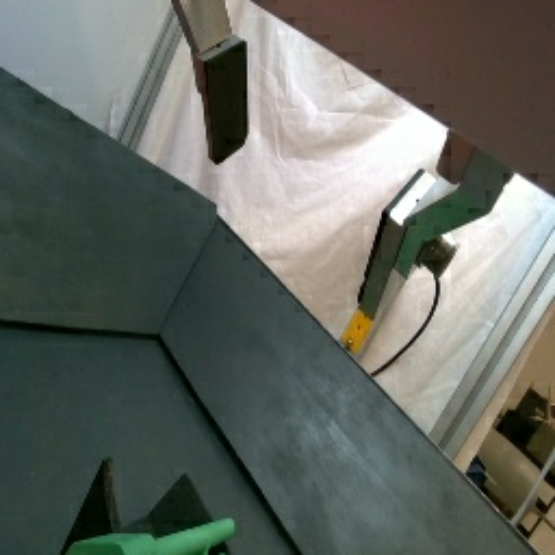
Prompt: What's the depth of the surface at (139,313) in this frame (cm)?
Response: Looks like 49.0 cm.

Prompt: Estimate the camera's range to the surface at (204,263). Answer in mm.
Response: Close to 595 mm.

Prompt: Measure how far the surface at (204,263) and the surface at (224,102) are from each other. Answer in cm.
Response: 47.2 cm or so.

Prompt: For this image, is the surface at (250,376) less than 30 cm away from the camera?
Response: No

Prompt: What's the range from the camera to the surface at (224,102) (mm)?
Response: Depth: 134 mm.

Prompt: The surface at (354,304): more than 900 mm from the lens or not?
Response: No

